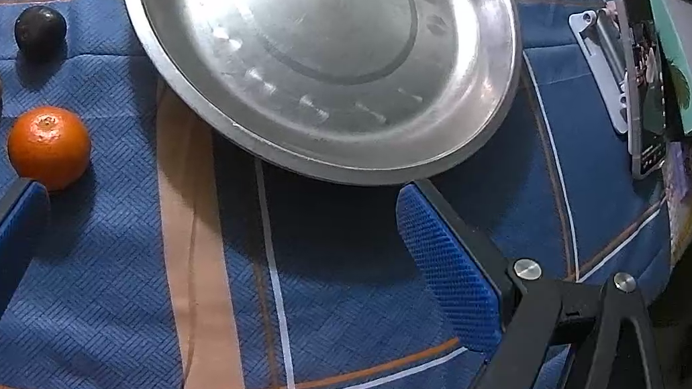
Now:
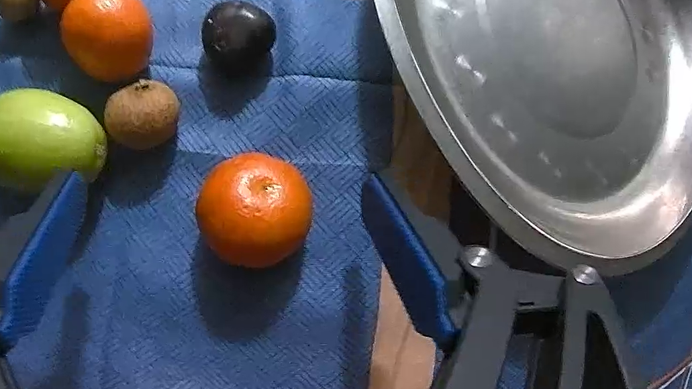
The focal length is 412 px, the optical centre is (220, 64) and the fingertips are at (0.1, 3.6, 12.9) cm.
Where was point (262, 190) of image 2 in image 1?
[46, 125]
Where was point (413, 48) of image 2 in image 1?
[158, 29]
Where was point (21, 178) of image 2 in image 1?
out of view
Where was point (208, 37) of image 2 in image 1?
[17, 33]
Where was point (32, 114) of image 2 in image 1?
out of view
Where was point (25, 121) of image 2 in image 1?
out of view
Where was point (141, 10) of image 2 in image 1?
out of view
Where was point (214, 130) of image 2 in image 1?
[26, 100]
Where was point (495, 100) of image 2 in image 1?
[252, 60]
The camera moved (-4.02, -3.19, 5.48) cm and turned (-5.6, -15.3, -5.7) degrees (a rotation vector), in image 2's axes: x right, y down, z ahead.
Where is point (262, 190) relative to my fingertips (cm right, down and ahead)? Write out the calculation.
Match in image 1: (46, 125)
Lens distortion: small
Corrected for the turn = (46, 125) rotated by (5.6, 15.3, 5.7) degrees = (163, 70)
Disparity in y = 70 - 190 = -120 px
Pixels from centre = 70 - 64 = 6 px
Depth = (focal length · move down - pixels from centre · move ahead) / disparity = (412 · (-3.19) - 6 · 5.48) / (-120) = (-1314.28 - 32.88) / (-120) = -1347.16 / (-120) = 11.2 cm
Right of the camera ≈ 1.2 cm
Down from the camera ≈ 3.6 cm
Offset = (right, down, depth) - fingertips = (1.2, 3.6, 11.2) - (0.1, 3.6, 12.9) = (1.1, 0.0, -1.7) cm
Is that point where the fingertips would close? yes
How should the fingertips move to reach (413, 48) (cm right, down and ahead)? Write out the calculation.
Match in image 1: (158, 29)
Lens distortion: too large to triangulate
Estimated depth ≈ 13.1 cm
Right of the camera ≈ 6.7 cm
Down from the camera ≈ -0.5 cm
Offset = (right, down, depth) - fingertips = (6.7, -0.5, 13.1) - (0.1, 3.6, 12.9) = (6.6, -4.1, 0.2) cm
Is that point where the fingertips would close? no
